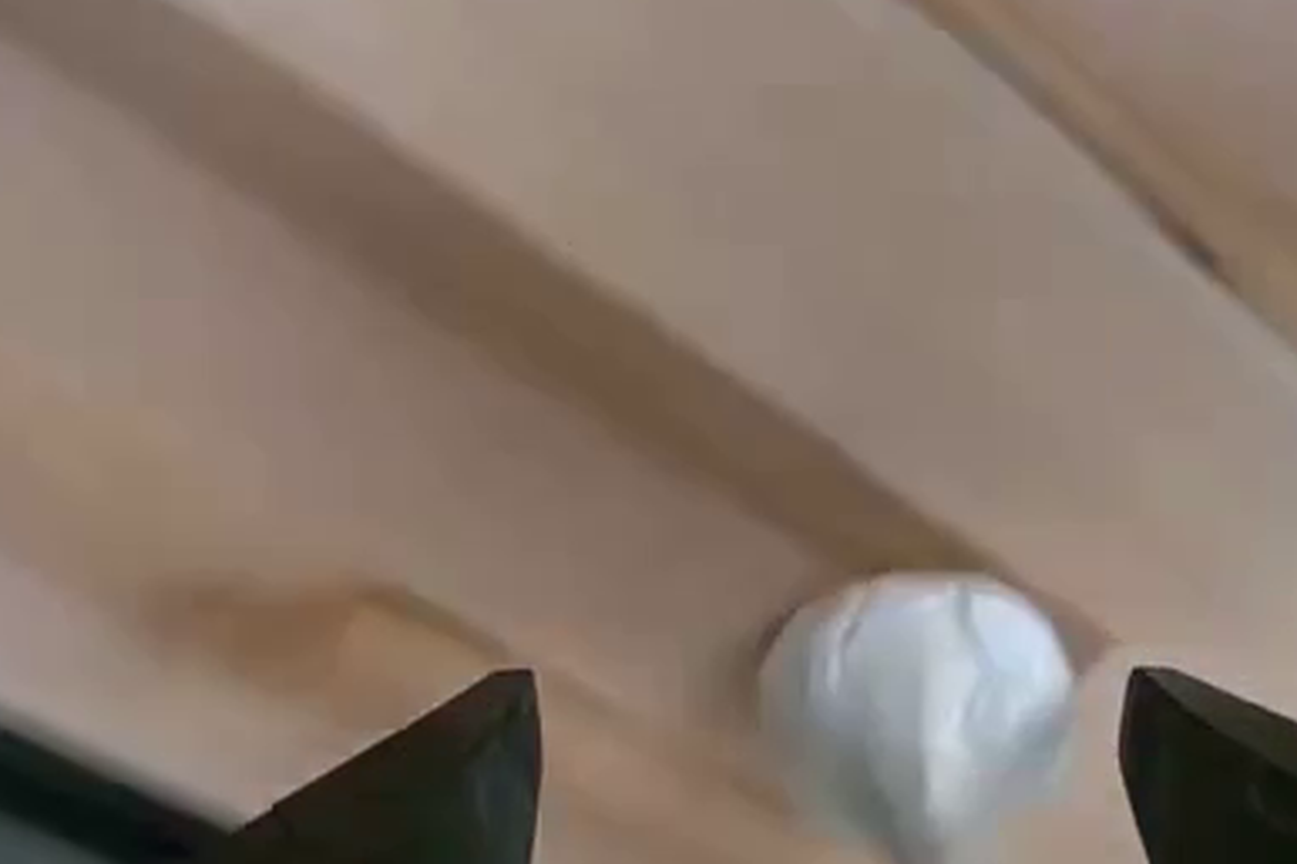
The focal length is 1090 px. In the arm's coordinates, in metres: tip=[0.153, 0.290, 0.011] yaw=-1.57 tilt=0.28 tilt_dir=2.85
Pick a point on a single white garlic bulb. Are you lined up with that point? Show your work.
Single white garlic bulb: pixel (922, 721)
Where the gripper would land: (855, 714)
Offset right in the picture ~ 0.006 m
Offset up in the picture ~ 0.002 m
Picture right, in the arm's axes = (cos(yaw), sin(yaw)) = (cos(-1.57), sin(-1.57)) = (0.001, -1.000)
Picture up, in the arm's axes = (-sin(yaw), cos(yaw)) = (1.000, 0.001)
Move = offset right * picture right + offset up * picture up = 0.006 * (0.001, -1.000) + 0.002 * (1.000, 0.001) = (0.002, -0.006) m
New position = tip + move = (0.153, 0.290) + (0.002, -0.006) = (0.155, 0.284) m
Length of the move = sqrt(0.002**2 + (-0.006)**2) = 0.006 m
Lined up (within 0.02 m)? 0.006 < 0.02, so yes
